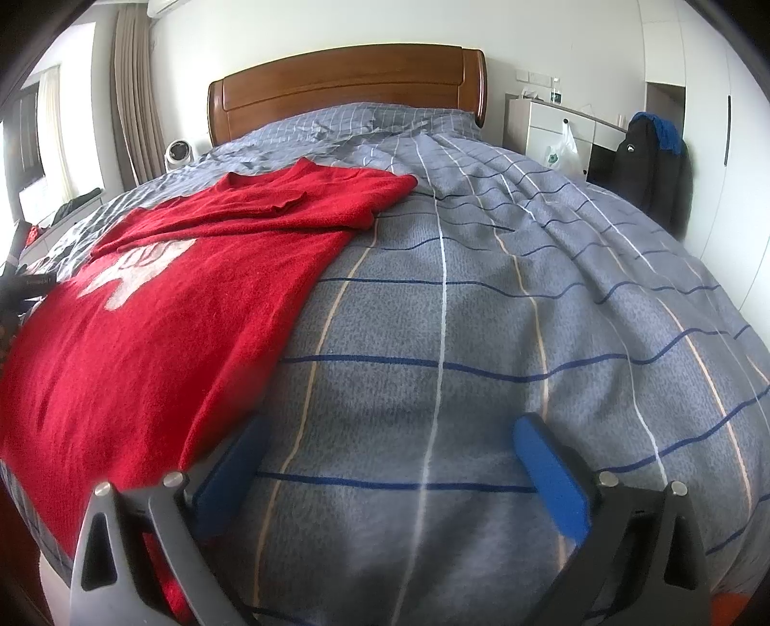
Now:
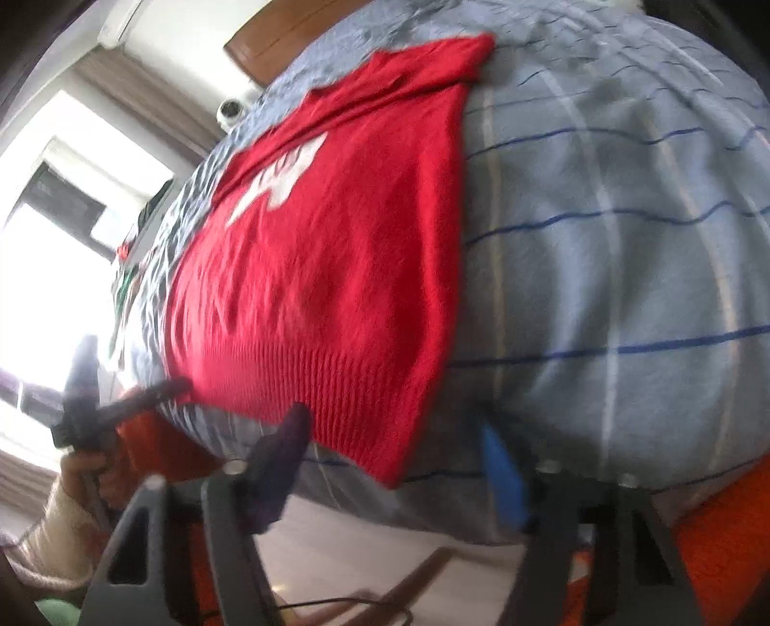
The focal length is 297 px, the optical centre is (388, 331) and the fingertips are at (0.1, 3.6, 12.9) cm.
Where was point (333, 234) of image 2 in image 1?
[126, 392]
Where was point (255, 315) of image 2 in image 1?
[54, 433]
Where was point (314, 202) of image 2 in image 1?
[131, 332]
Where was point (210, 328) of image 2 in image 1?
[28, 410]
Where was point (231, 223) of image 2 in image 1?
[82, 295]
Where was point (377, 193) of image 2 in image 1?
[182, 358]
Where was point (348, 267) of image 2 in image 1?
[124, 446]
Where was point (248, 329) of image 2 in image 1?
[47, 444]
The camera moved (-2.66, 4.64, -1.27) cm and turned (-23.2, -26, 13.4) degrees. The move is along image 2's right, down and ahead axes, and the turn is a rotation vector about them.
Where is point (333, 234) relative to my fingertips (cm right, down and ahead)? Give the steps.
Match in image 1: (126, 392)
Lens distortion: too large to triangulate
Depth by eye: about 13.5 cm
Right of the camera: about -2.6 cm
Down from the camera: about -4.6 cm
Offset = (right, down, depth) - fingertips = (-2.6, -4.6, 13.5) - (0.1, 3.6, 12.9) = (-2.7, -8.2, 0.6) cm
Between the fingers? no
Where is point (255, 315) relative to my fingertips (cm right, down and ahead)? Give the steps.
Match in image 1: (54, 433)
Lens distortion: too large to triangulate
Depth by eye: about 15.5 cm
Right of the camera: about -7.5 cm
Down from the camera: about -0.9 cm
Offset = (right, down, depth) - fingertips = (-7.5, -0.9, 15.5) - (0.1, 3.6, 12.9) = (-7.6, -4.5, 2.6) cm
Between the fingers? no
